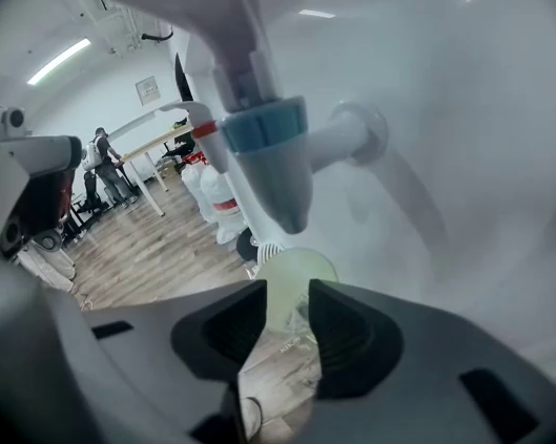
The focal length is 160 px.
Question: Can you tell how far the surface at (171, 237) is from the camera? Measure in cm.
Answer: Around 125 cm.

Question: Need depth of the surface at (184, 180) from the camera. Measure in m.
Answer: Around 1.03 m.

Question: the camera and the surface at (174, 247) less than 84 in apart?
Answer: Yes.

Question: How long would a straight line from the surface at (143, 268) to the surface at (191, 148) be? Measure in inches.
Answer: Around 112 in.

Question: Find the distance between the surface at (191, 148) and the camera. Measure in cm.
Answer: Around 296 cm.

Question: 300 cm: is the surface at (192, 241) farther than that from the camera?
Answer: No.

